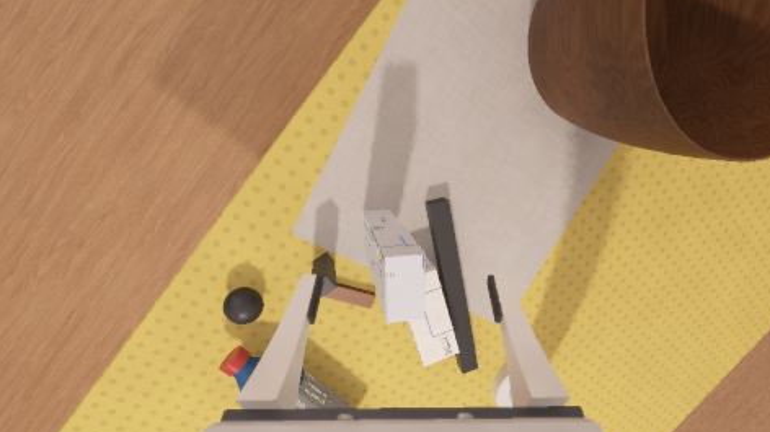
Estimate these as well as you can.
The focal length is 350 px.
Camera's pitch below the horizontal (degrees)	75
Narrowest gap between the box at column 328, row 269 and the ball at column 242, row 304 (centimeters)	6.4
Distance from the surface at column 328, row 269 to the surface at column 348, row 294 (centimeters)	6.7
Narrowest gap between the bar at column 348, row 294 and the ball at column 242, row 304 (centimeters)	5.5
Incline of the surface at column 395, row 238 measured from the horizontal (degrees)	90
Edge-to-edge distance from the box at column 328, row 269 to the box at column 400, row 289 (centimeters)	3.5
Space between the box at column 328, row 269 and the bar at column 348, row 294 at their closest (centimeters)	0.9
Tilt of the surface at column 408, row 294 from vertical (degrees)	90
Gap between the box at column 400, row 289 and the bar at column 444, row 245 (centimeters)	4.2
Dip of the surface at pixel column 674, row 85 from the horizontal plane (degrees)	74
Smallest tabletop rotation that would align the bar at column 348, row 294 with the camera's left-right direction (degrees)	21
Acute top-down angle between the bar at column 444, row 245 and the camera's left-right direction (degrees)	77
